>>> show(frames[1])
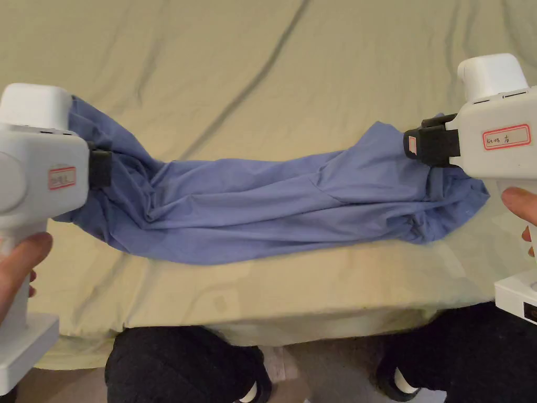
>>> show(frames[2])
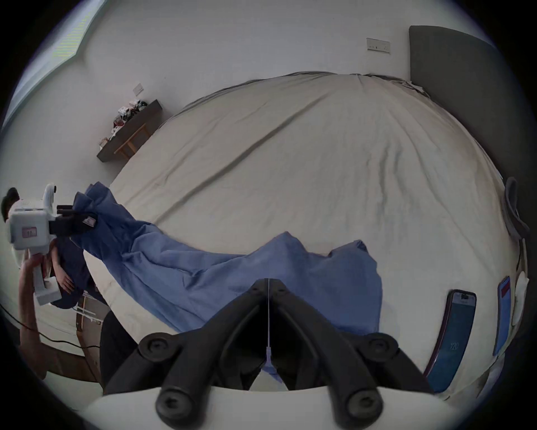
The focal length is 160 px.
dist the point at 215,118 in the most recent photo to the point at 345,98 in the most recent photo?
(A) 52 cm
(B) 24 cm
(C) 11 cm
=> (A)
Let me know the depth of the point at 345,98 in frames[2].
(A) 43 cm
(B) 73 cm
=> (A)
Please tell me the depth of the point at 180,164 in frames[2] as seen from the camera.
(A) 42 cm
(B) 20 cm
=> (A)
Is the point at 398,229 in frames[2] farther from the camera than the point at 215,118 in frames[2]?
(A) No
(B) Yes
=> (A)
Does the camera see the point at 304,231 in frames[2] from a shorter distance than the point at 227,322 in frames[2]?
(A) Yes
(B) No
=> (B)
